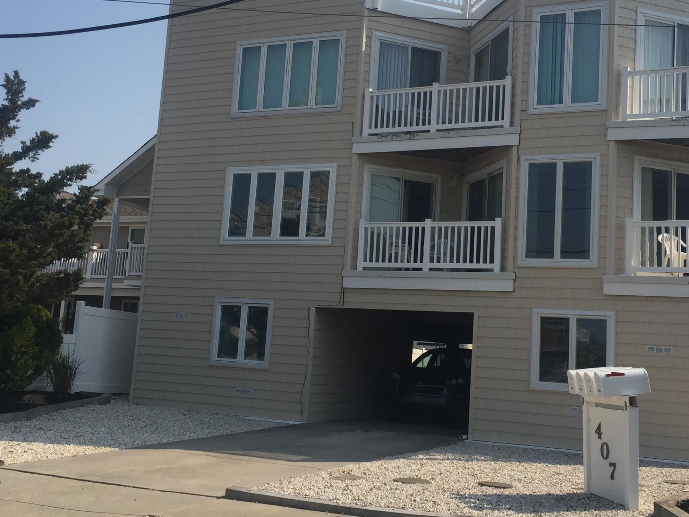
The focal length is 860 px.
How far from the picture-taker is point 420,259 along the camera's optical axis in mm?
16263

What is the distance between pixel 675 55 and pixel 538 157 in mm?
3140

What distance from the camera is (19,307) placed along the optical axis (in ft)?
50.4

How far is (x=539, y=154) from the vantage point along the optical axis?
14.8 meters

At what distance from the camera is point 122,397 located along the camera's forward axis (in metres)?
18.5

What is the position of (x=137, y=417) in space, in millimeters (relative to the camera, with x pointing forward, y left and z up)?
(15687, 3759, -2889)

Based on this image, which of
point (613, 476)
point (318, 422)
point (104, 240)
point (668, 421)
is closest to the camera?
point (613, 476)

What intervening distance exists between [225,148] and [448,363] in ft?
20.5

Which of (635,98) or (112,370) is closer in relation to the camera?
(635,98)

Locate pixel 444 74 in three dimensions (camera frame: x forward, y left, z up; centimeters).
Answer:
(1730, -204, 374)

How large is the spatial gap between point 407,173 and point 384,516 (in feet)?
31.4

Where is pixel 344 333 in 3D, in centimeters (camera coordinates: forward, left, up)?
(1706, -1, -148)

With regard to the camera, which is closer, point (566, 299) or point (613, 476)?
point (613, 476)

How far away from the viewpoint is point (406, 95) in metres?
16.7

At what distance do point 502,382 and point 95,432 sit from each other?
671cm

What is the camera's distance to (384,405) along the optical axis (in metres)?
18.5

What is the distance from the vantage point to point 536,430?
14089 mm

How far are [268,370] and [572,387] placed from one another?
8339 millimetres

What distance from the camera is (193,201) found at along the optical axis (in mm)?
17708

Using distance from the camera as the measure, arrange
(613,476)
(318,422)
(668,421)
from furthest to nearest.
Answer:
(318,422), (668,421), (613,476)

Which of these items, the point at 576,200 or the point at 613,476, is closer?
the point at 613,476

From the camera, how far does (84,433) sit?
13626 mm

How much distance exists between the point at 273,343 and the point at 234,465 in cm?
533
